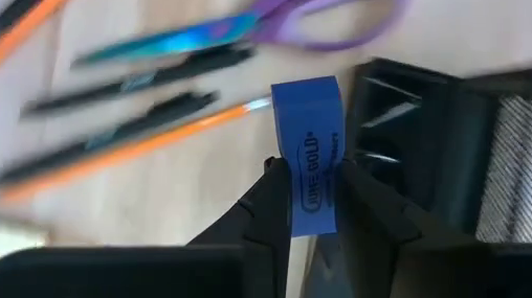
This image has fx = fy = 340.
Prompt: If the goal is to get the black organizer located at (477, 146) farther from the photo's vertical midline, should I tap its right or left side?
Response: left

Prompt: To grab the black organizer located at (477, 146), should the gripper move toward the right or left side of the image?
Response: right

